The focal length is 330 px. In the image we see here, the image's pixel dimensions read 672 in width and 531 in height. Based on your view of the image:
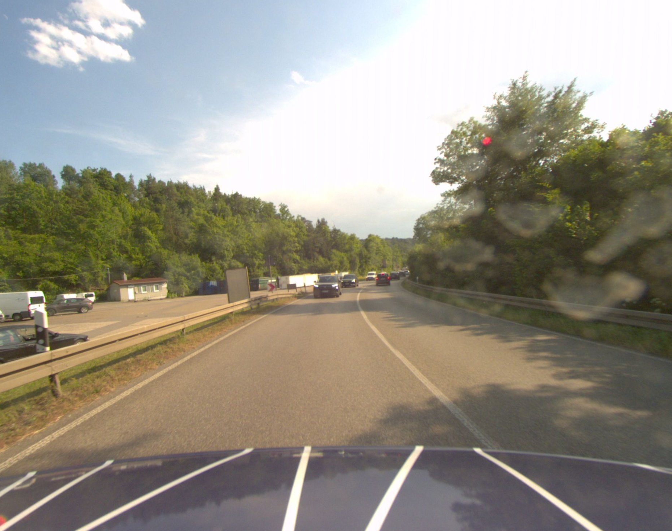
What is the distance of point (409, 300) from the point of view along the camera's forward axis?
68.0 ft

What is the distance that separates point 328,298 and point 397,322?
12.3 metres

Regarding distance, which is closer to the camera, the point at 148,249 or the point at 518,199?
the point at 518,199

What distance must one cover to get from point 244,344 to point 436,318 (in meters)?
7.28

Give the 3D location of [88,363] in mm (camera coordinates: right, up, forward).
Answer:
(-3794, -1489, 4648)

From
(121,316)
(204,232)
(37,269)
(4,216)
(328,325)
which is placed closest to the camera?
(328,325)

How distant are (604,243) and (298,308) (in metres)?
12.4

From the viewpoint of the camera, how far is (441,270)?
2876cm

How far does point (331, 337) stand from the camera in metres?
8.89

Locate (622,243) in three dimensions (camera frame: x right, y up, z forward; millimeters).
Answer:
(9130, 670, 11567)

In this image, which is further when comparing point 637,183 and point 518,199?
point 518,199

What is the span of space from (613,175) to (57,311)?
133 ft

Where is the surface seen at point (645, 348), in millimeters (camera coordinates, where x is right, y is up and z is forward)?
(5723, -1569, 6653)

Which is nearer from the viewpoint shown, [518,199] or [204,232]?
[518,199]

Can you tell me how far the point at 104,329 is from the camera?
18.5 m

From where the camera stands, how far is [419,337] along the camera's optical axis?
8.72 m

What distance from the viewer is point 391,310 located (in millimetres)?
15322

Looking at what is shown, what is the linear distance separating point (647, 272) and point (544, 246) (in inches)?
111

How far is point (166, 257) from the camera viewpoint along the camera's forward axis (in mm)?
65917

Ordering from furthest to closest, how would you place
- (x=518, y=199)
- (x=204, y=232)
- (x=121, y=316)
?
(x=204, y=232)
(x=121, y=316)
(x=518, y=199)

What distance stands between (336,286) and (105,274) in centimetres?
5419

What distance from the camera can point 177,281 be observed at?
63.1 m

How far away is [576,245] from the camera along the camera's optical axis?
11575mm
